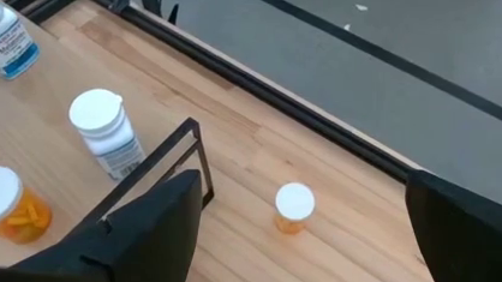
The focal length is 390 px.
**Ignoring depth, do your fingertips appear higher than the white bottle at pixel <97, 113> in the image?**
no

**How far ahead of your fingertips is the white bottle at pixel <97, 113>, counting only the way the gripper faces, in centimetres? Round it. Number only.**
19

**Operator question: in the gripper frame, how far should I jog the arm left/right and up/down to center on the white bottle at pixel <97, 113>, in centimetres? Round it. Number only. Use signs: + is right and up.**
-15, -5

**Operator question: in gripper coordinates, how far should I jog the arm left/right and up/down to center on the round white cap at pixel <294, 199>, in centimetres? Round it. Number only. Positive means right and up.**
2, -19

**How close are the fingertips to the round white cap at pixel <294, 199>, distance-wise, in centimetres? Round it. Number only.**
35

